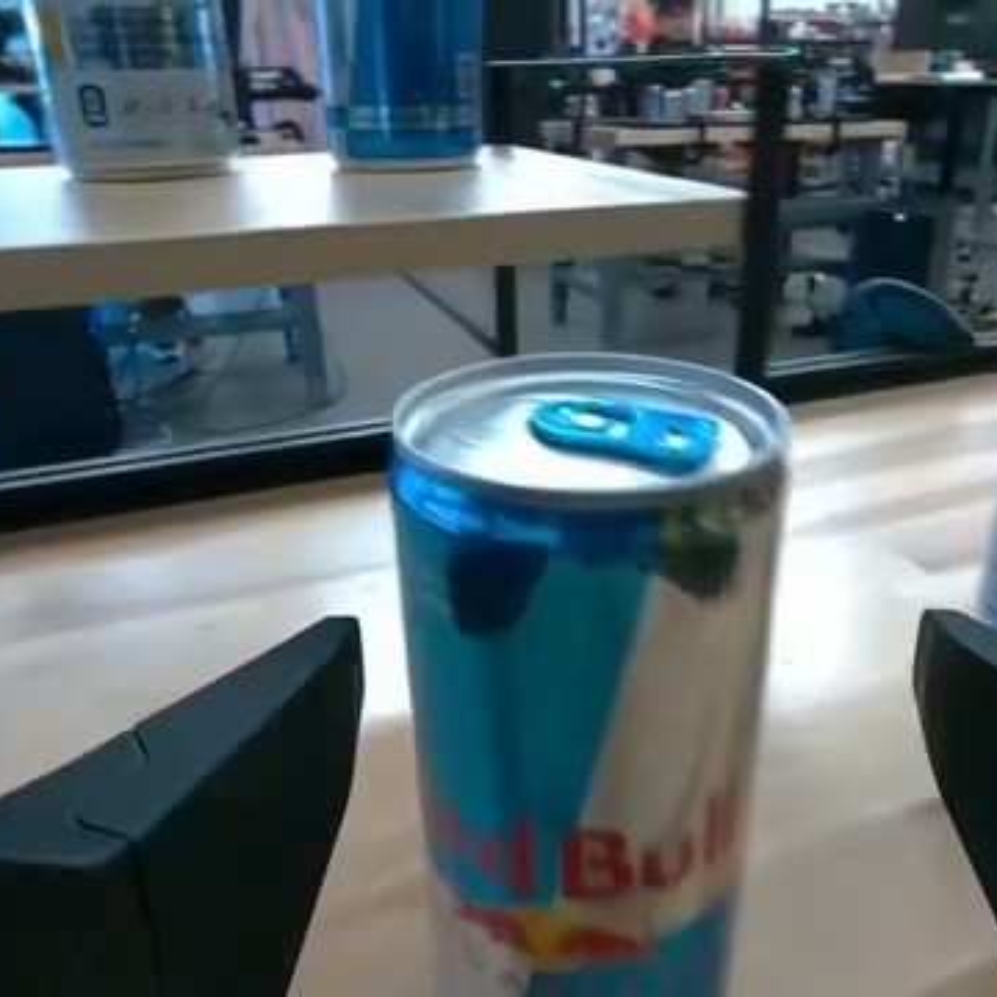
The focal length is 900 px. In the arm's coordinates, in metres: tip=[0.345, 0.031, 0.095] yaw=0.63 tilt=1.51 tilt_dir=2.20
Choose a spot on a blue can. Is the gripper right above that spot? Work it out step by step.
Blue can: at (585, 690)
Where the gripper would land: (636, 662)
Gap right in the image ≈ -0.007 m
Gap up in the image ≈ -0.002 m
Image right, in the arm's axes = (cos(yaw), sin(yaw)) = (cos(0.63), sin(0.63)) = (0.808, 0.589)
Image up, in the arm's axes = (-sin(yaw), cos(yaw)) = (-0.589, 0.808)
Move = gap right × image right + gap up × image up = -0.007 × (0.808, 0.589) + (-0.002) × (-0.589, 0.808) = (-0.004, -0.006) m
Goal = tip + move = (0.345, 0.031) + (-0.004, -0.006) = (0.341, 0.025) m
Distance to move = √((-0.004)² + (-0.006)²) = 0.007 m
Lined up (within 0.02 m)? 0.007 < 0.02, so yes
